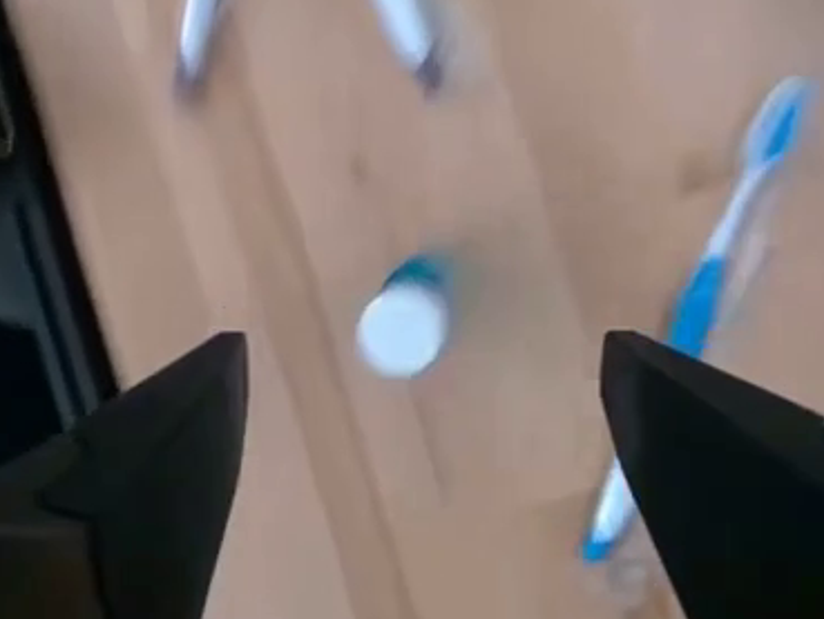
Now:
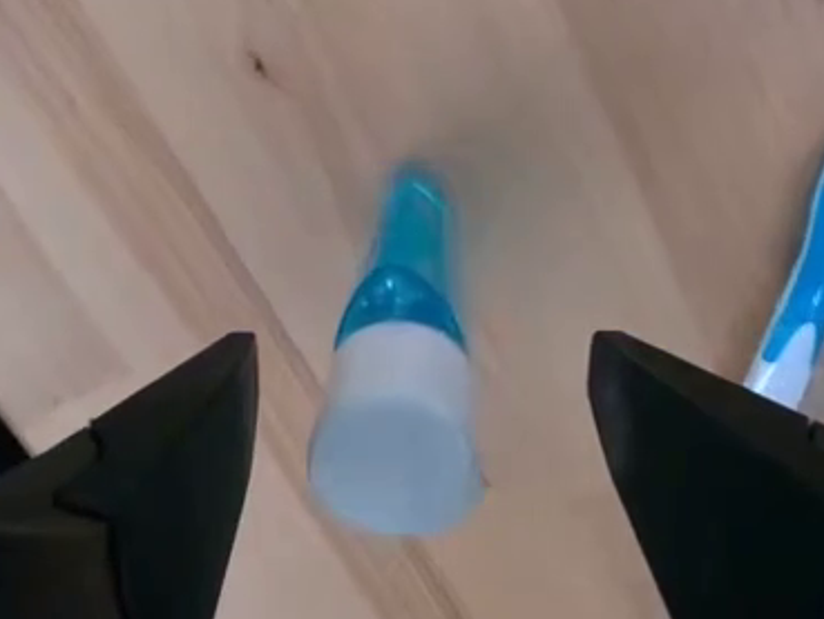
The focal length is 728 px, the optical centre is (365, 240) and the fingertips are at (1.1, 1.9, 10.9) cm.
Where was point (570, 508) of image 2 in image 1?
[509, 518]
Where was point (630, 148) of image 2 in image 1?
[569, 263]
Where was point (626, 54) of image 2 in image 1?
[572, 207]
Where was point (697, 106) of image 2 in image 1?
[611, 243]
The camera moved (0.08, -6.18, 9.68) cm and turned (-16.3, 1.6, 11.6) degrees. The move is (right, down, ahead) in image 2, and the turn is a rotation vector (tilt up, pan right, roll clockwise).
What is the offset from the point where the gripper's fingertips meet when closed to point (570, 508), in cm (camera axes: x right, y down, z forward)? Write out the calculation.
Match in image 1: (509, 518)
Lens distortion: small
Without the rotation = (509, 518) rotated by (16.3, -1.6, -11.6) degrees = (510, 269)
Shift in y = 269 − 508 = -239 px
Pixels from centre = 269 − 240 = 29 px
Depth = (focal length × move down − pixels from centre × move ahead) / shift = (728 × (-6.18) − 29 × 9.68) / (-239) = (-4499.04 − 280.72) / (-239) = -4779.76 / (-239) = 20.0 cm
Right of the camera = (x − centre x) × depth / focal length = (570 − 365) × 20.0 / 728 = 5.6 cm
Down from the camera = (y − centre y) × depth / focal length = (508 − 240) × 20.0 / 728 = 7.4 cm
Offset = (right, down, depth) − fingertips = (5.6, 7.4, 20.0) − (1.1, 1.9, 10.9) = (4.5, 5.5, 9.1) cm
If I closed now, would that point be between the fingertips? no
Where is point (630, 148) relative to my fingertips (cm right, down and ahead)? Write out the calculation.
Match in image 1: (569, 263)
Lens distortion: small
Without the rotation = (569, 263) rotated by (16.3, -1.6, -11.6) degrees = (534, 12)
Shift in y = 12 − 148 = -136 px
Pixels from centre = 12 − 240 = -228 px
Depth = (focal length × move down − pixels from centre × move ahead) / shift = (728 × (-6.18) − (-228) × 9.68) / (-136) = (-4499.04 − (-2207.04)) / (-136) = -2292 / (-136) = 16.9 cm
Right of the camera = (x − centre x) × depth / focal length = (630 − 365) × 16.9 / 728 = 6.2 cm
Down from the camera = (y − centre y) × depth / focal length = (148 − 240) × 16.9 / 728 = -2.1 cm
Offset = (right, down, depth) − fingertips = (6.2, -2.1, 16.9) − (1.1, 1.9, 10.9) = (5.1, -4.0, 6.0) cm
If I closed now, would that point be between the fingertips? no
